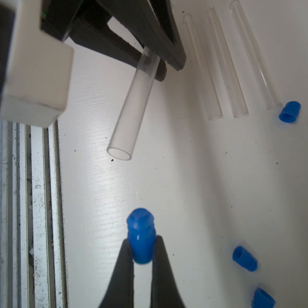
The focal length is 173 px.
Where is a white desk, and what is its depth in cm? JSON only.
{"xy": [234, 173], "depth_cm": 20.3}
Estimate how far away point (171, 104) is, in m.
0.232
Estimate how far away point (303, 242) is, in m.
0.180
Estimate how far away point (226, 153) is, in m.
0.209
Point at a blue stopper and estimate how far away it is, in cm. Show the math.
Location: (138, 232)
Opposite edges: (127, 237), (156, 235)
Size in pixels = √((156 - 127)² + (237 - 235)²) = 29 px
Real size ≈ 1.5 cm
Distance from the camera = focal length · real size / size in pixels = 173 · 1.5 / 29 = 8.9 cm
